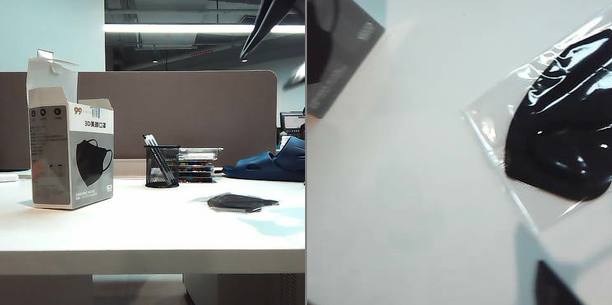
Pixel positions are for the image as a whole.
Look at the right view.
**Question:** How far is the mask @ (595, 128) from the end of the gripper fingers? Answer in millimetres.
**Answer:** 213

